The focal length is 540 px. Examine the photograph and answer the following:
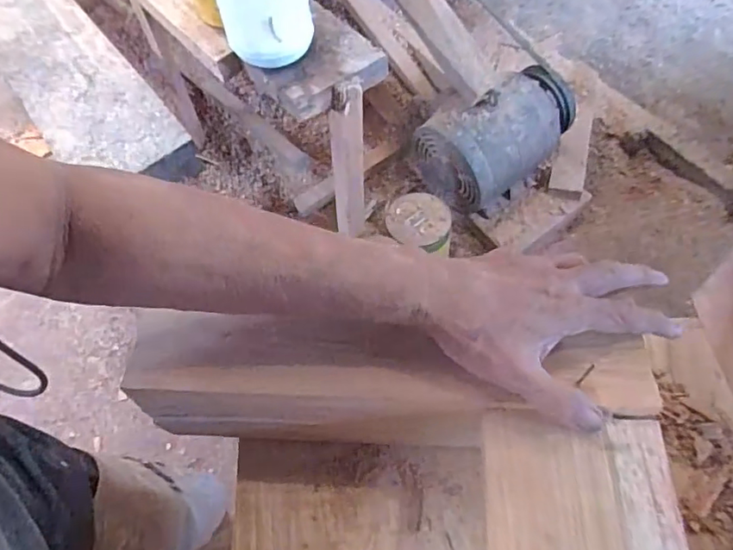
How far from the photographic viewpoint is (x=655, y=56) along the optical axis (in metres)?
1.761

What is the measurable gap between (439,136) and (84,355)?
104.2 cm

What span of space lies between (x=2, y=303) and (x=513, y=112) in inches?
54.26

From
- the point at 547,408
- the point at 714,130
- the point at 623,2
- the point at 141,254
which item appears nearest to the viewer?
the point at 141,254

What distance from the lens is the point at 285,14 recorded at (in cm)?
88.9

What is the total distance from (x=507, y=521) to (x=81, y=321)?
1.404 m

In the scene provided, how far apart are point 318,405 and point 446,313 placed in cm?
11.4

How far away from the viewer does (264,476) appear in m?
0.436

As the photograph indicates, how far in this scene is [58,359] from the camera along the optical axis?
1.367m

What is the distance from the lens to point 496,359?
0.333 meters

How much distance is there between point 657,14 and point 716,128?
0.552 metres

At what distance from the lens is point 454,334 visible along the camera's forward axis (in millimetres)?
337

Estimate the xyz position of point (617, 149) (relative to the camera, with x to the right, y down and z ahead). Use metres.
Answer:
(0.720, -0.360, 1.558)

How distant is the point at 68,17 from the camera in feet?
4.630

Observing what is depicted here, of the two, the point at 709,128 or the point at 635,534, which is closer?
the point at 635,534

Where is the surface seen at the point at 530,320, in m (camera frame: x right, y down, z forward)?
(0.102, 0.028, 0.337)

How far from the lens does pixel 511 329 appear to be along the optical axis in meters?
0.334

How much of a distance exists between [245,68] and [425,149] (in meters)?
0.522

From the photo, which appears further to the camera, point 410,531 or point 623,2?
point 623,2

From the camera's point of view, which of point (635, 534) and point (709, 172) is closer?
point (635, 534)

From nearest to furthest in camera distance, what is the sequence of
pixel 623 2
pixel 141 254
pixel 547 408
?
pixel 141 254
pixel 547 408
pixel 623 2

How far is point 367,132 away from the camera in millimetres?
1583

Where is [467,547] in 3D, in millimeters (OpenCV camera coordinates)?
(75, 202, 402)
